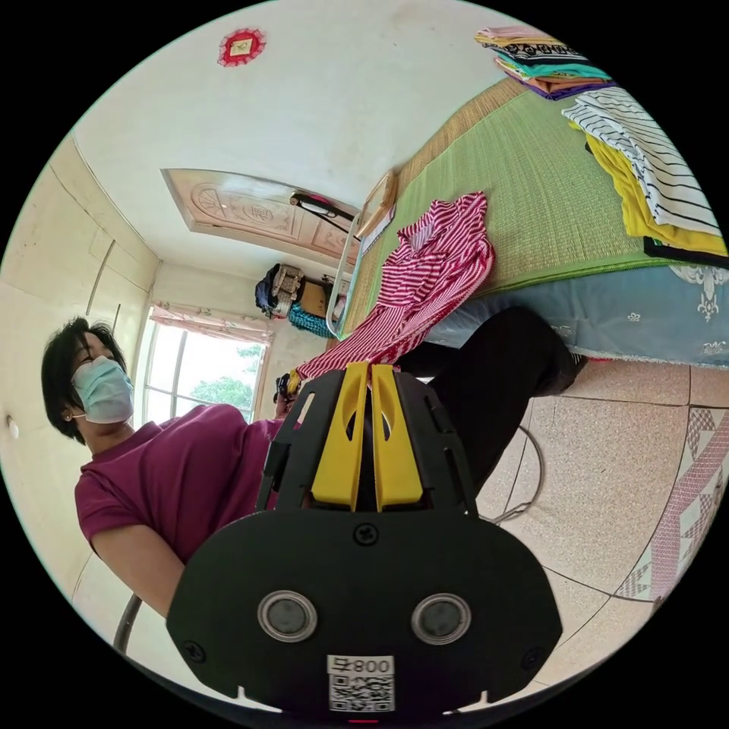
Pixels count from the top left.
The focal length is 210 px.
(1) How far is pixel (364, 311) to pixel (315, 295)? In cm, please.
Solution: Roughly 196.7 cm.
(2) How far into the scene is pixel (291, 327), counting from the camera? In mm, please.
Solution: Roughly 3291 mm.
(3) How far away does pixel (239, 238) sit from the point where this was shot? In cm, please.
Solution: Roughly 196.1 cm.
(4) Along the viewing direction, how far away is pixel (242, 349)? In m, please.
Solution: Roughly 3.177 m.
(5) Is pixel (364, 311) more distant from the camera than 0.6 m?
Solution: Yes.
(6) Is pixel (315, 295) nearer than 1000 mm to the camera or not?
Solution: No.
